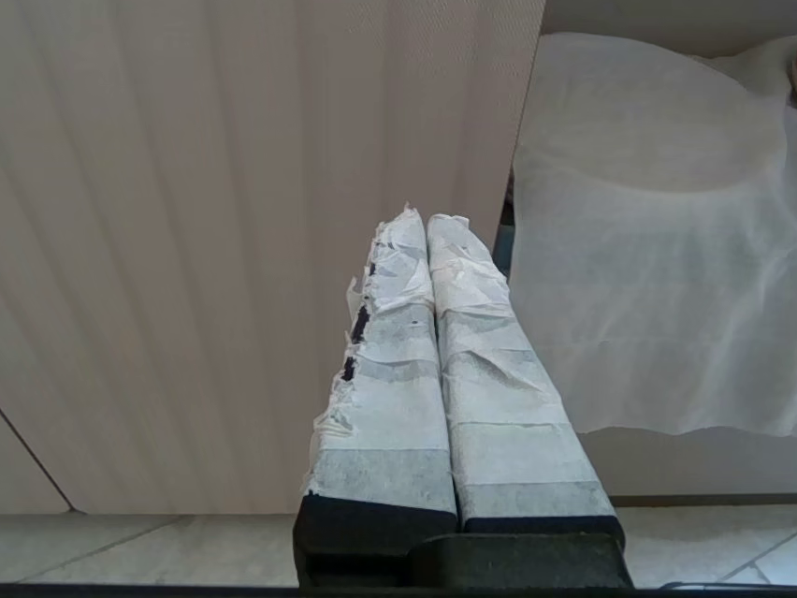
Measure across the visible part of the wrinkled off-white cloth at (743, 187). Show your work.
Real size ≈ 35.8 cm
Edge pixels: (740, 428), (745, 53)
Apparent size = √((745 - 740)² + (428 - 53)²) = 375 px
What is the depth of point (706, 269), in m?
0.449
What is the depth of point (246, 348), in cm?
47.1
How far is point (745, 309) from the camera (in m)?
0.469
